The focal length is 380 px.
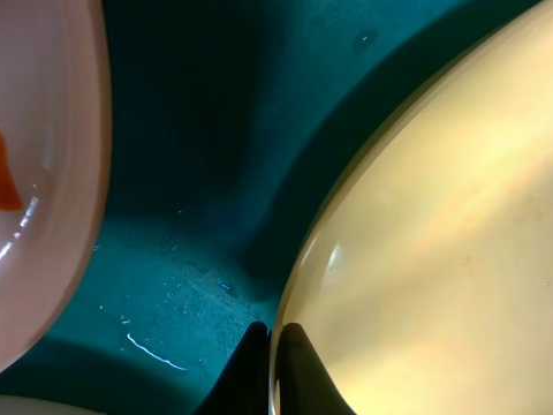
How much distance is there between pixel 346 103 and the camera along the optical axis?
0.271 feet

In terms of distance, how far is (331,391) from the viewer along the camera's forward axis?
0.06 meters

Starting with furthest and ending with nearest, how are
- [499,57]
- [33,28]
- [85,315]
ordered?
[85,315]
[499,57]
[33,28]

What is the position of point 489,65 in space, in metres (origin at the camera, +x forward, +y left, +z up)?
(0.081, -0.046, 0.031)

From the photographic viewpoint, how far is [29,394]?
0.368 feet

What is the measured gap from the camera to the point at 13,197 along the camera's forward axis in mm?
75

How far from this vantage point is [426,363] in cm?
12.2

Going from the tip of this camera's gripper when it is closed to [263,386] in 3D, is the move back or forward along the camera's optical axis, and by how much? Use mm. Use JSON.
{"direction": "back", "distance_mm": 26}

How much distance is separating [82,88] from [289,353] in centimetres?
6.3

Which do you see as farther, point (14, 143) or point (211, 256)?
point (211, 256)

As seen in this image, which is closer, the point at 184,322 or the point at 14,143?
the point at 14,143

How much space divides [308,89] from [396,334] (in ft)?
0.26

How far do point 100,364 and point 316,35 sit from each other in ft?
0.35

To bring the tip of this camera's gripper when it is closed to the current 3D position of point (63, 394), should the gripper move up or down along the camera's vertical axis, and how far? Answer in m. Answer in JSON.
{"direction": "down", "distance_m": 0.024}

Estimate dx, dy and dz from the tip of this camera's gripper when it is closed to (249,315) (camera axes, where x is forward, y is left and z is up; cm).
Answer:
(1.3, 0.7, 0.3)

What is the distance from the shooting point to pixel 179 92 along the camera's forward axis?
78 mm

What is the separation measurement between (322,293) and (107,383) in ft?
0.24

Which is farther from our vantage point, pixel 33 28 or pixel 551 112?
pixel 551 112

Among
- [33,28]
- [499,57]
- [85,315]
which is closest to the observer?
[33,28]

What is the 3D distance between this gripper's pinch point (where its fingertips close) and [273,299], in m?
0.01

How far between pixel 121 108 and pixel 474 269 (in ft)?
0.33

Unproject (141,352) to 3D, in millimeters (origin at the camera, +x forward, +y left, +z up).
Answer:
(110, 40, -43)

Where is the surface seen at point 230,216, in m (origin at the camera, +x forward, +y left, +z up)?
(0.093, 0.011, -0.002)

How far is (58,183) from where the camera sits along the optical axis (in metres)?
0.07

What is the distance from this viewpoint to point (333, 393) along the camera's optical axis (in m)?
0.06

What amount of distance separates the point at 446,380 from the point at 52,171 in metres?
0.13

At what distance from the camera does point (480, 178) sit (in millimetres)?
93
